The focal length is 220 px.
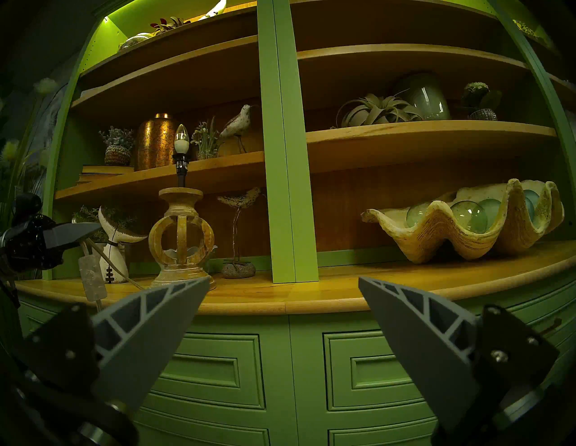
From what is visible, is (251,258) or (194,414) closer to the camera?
(194,414)

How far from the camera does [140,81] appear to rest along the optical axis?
0.652m

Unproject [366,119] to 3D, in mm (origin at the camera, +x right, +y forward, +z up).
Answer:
(214, 547, 261)

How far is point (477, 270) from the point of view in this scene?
366 millimetres

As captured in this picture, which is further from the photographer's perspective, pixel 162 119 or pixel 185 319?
pixel 162 119

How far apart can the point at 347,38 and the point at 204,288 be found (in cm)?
96.9

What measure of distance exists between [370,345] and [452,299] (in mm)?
140

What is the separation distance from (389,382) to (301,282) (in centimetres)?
24.0

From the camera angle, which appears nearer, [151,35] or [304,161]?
[304,161]

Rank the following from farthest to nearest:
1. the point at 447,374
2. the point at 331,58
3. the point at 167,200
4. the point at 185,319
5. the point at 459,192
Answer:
1. the point at 459,192
2. the point at 331,58
3. the point at 167,200
4. the point at 185,319
5. the point at 447,374

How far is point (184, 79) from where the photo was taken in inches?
26.80

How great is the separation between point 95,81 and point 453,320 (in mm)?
1286

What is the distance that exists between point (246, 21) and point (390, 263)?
92.0 cm

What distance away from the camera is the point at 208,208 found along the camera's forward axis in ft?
2.686

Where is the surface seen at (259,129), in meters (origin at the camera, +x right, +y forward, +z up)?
(-0.085, 0.719, 0.302)

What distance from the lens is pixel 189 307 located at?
89 millimetres

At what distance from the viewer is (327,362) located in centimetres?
31.9

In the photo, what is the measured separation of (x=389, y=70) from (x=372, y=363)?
763 millimetres

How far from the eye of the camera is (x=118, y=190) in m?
0.643

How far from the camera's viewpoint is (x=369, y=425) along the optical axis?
296 millimetres

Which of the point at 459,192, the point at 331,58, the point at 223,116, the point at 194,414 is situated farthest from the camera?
the point at 223,116

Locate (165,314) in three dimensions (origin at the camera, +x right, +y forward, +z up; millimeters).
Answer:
(-43, 75, -35)

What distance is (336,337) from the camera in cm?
32.2
